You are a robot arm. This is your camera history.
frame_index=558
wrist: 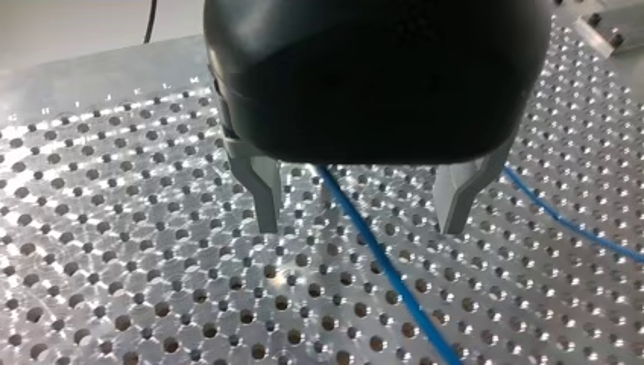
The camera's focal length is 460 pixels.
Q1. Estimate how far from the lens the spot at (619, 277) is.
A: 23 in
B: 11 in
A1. B: 11 in

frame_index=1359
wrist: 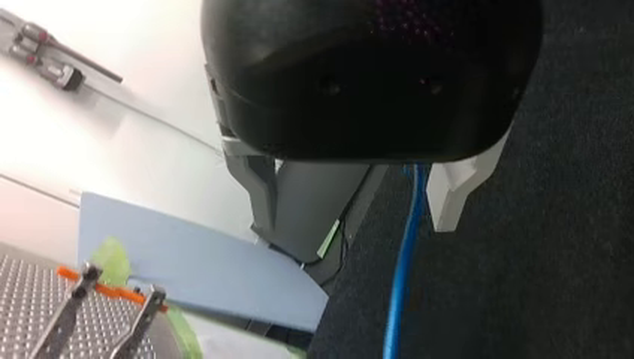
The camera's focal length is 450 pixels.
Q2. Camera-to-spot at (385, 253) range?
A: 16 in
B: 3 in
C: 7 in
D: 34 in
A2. D: 34 in

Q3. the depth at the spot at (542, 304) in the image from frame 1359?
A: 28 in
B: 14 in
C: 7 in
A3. A: 28 in

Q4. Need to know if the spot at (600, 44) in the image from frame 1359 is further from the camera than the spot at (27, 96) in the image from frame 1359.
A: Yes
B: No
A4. B: No

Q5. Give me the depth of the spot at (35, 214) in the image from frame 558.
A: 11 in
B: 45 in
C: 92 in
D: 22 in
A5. A: 11 in

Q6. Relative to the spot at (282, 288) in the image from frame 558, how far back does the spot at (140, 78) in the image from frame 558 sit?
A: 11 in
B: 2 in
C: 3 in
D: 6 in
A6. C: 3 in

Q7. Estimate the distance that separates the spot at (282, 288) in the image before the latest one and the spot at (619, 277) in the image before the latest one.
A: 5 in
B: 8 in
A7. B: 8 in

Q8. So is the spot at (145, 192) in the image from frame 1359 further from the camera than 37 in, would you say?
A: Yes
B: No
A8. A: Yes

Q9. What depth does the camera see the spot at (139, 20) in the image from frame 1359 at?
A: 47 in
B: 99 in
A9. A: 47 in

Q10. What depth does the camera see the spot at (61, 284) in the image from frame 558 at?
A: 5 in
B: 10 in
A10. B: 10 in

